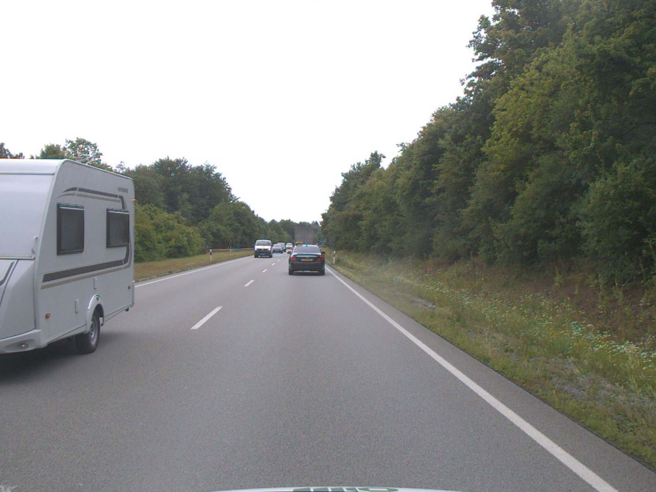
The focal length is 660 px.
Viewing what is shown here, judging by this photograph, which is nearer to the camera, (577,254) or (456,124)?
(577,254)

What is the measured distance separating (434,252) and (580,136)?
1794 centimetres

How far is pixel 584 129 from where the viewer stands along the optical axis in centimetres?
1744

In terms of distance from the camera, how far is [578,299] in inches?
635

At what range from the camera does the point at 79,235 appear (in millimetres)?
8688

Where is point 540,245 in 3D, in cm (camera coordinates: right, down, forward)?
(601, -1, 1886)

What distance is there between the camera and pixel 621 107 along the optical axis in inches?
674

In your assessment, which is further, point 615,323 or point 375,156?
point 375,156

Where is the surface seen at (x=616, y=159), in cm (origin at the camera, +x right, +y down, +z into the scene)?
(671, -191, 1554)

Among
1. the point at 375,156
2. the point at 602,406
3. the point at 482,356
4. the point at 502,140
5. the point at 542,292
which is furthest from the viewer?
the point at 375,156

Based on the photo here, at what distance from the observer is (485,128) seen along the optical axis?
28.4m

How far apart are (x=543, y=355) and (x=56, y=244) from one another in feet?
23.4

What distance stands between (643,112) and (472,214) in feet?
26.1

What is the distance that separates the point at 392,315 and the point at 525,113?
10781 millimetres

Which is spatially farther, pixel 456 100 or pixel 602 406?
pixel 456 100

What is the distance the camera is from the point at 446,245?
31.3m

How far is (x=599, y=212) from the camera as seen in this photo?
14876 millimetres

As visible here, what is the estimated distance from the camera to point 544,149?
71.7 ft

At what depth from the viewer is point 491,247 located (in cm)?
2571

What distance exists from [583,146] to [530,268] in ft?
16.4

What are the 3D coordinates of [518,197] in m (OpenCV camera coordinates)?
(5.90, -1.44, 20.71)

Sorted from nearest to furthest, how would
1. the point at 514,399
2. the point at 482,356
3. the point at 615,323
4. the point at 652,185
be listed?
the point at 514,399
the point at 482,356
the point at 615,323
the point at 652,185

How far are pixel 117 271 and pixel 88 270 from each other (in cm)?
129
